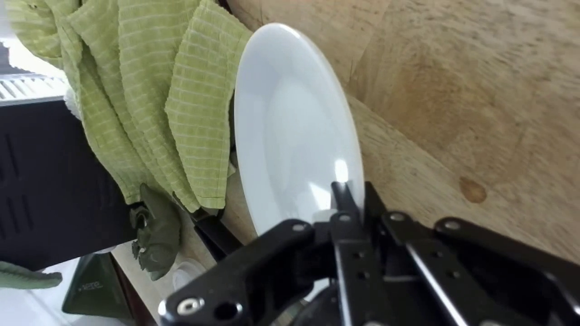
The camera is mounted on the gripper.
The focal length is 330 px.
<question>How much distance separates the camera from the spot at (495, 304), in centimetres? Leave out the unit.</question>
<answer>7.5</answer>
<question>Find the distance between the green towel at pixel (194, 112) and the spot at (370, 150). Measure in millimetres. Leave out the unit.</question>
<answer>163</answer>
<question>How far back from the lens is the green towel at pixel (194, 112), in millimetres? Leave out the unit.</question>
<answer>304</answer>
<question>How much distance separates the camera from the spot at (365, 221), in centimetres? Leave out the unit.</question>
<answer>14.4</answer>
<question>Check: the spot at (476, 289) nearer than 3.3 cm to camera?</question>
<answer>Nope.</answer>
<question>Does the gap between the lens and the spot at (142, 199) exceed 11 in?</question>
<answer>Yep.</answer>
